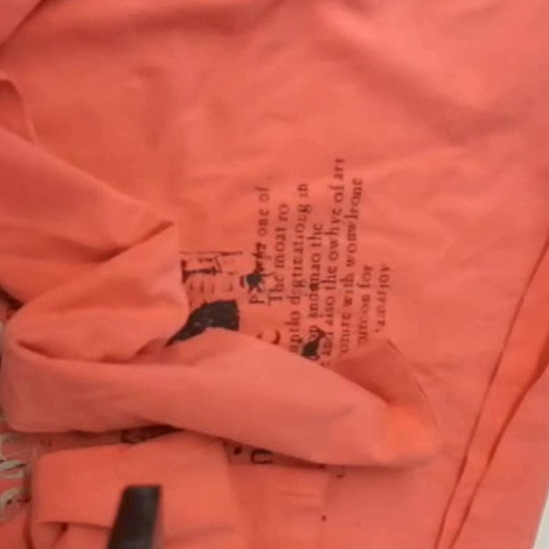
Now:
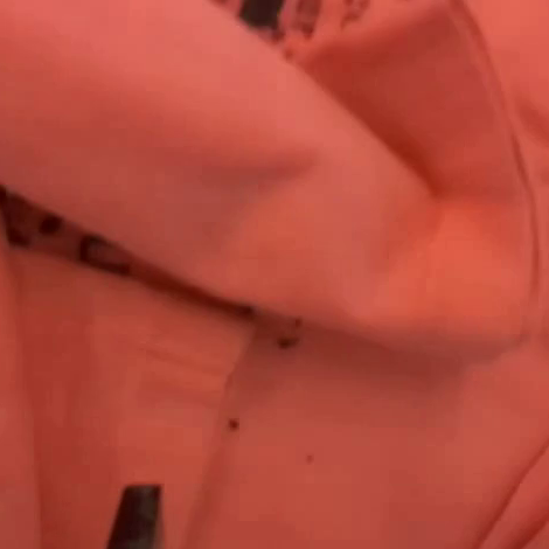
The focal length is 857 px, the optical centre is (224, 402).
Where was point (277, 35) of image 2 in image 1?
[316, 357]
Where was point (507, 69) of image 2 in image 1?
[402, 352]
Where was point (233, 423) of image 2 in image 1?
[323, 517]
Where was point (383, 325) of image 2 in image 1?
[387, 459]
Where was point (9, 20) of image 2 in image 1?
[248, 386]
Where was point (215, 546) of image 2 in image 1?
out of view
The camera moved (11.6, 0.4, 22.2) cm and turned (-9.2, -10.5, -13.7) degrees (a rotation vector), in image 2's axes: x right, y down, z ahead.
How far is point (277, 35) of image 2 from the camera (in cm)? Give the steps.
In image 1: (316, 357)
Lens distortion: small
With the camera's turn undone = (316, 357) rotated by (9.2, 10.5, 13.7) degrees = (508, 257)
Shift in x = 508 − 277 = 231 px
Pixels from centre = 508 − 224 = 284 px
Depth = (focal length × move right − pixels from centre × move ahead) ÷ shift = (857 × 11.6 − 284 × 22.2) ÷ 231 = (9941.2 − 6304.8) ÷ 231 = 3636.4 ÷ 231 = 15.7 cm
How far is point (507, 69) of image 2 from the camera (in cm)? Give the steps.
In image 1: (402, 352)
Lens distortion: small
With the camera's turn undone = (402, 352) rotated by (9.2, 10.5, 13.7) degrees = (603, 273)
Shift in y = 273 − 69 = 204 px
Pixels from centre = 273 − 402 = -129 px
Depth = (focal length × move down − pixels from centre × move ahead) ÷ shift = (857 × 0.4 − (-129) × 22.2) ÷ 204 = (342.8 − (-2863.8)) ÷ 204 = 3206.6 ÷ 204 = 15.7 cm
